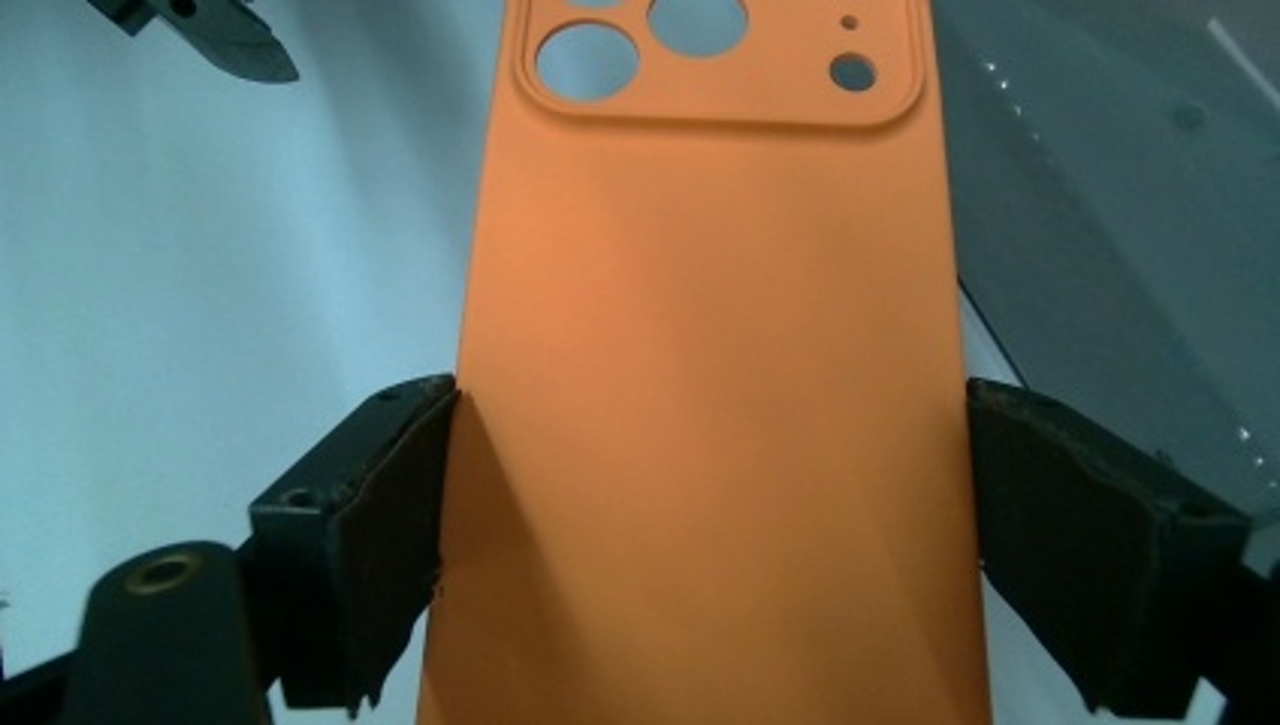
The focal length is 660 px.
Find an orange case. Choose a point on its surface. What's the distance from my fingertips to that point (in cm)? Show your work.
Where the fingertips would meet: pixel (691, 400), depth ≈ 11.2 cm
Orange case: pixel (707, 548), depth ≈ 7.8 cm
Forward = object depth − fingertip depth = 7.8 − 11.2 = -3.4 cm
Right of the fingertips ≈ -0.1 cm
Down from the fingertips ≈ 1.6 cm
Total distance = √(forward² + right² + down²) = √((-3.4)² + (-0.1)² + 1.6²) = 3.8 cm
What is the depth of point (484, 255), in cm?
8.9
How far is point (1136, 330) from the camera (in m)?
0.158
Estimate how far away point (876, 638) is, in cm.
7.5
